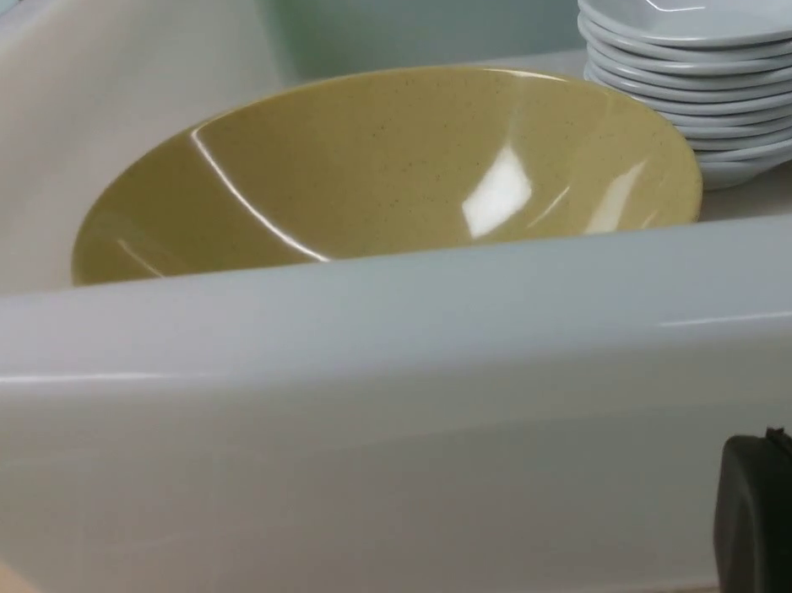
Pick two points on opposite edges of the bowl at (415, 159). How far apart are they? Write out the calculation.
True size ≈ 21.6 cm
Edge pixels: (104, 192), (678, 132)
Size in pixels = √((678 - 104)² + (192 - 132)²) = 577 px
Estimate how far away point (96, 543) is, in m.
0.170
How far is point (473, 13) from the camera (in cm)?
57.5
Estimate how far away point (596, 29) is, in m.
0.387
